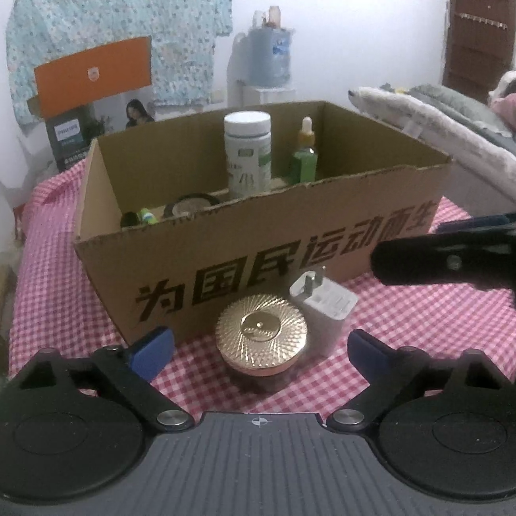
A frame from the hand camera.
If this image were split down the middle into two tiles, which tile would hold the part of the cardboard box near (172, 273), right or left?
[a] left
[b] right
a
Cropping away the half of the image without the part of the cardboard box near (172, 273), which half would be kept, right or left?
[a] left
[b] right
a
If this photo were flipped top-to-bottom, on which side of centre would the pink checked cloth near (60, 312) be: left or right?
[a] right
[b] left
b
